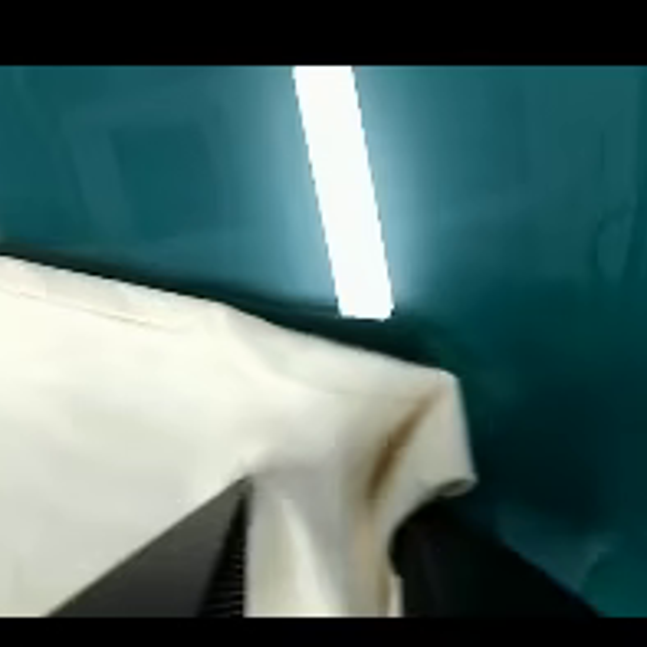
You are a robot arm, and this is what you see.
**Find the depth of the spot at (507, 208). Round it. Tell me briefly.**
Its depth is about 13 centimetres.

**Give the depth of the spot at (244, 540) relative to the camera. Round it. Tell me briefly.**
15 centimetres from the camera.

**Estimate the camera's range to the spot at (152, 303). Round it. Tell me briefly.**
Depth: 15 centimetres.

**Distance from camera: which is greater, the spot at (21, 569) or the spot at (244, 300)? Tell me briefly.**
Looks like the spot at (21, 569).

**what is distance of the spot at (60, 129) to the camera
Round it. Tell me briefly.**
I'd say 15 centimetres.

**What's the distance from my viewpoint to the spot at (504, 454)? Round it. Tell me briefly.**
About 14 centimetres from the camera.

